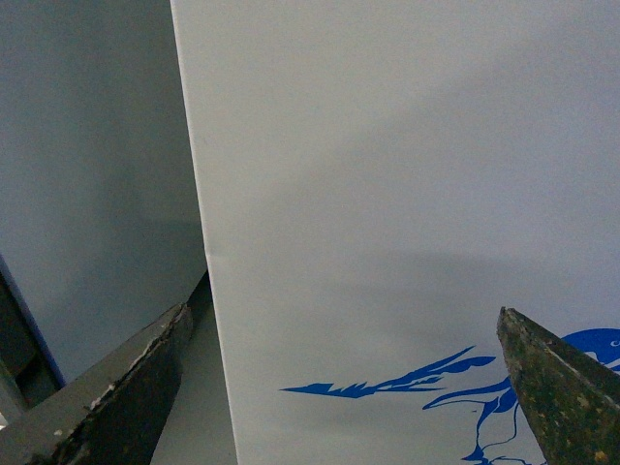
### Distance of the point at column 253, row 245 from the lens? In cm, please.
17.6 cm

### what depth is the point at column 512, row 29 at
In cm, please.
12.6 cm

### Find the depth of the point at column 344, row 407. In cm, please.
22.3 cm

